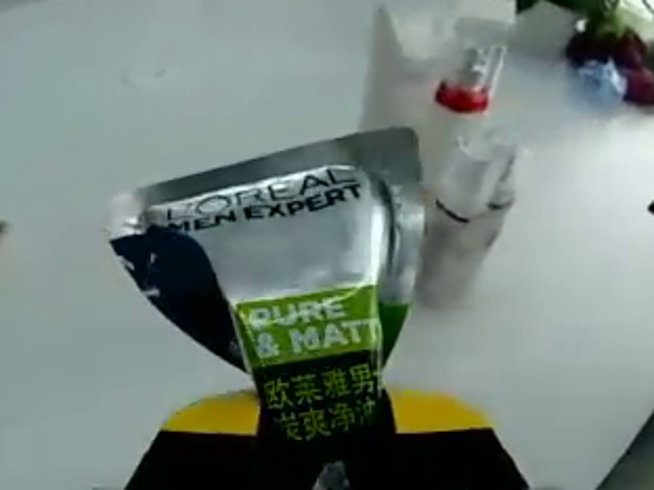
far object the pump bottle seen at (455, 103) vs the round white table seen at (80, 103) ... round white table
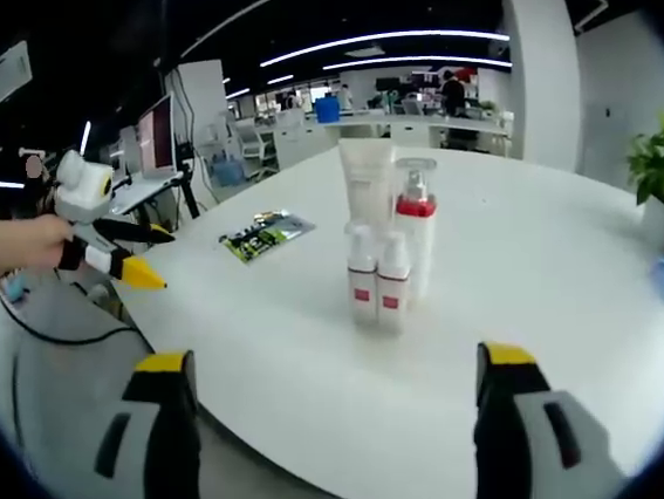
far object the surface at (179, 266) vs the surface at (194, 123) ... surface at (194, 123)
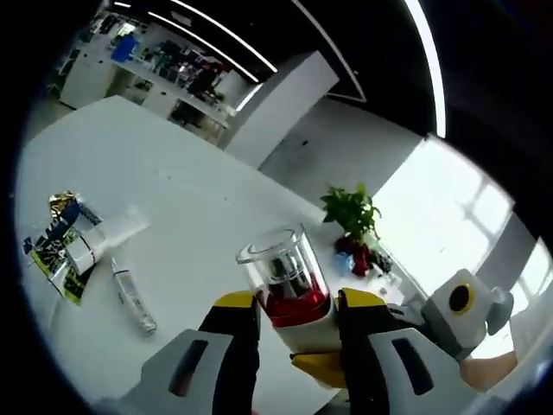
far object the potted plant seen at (352, 216) vs the surface at (293, 124) ... surface at (293, 124)
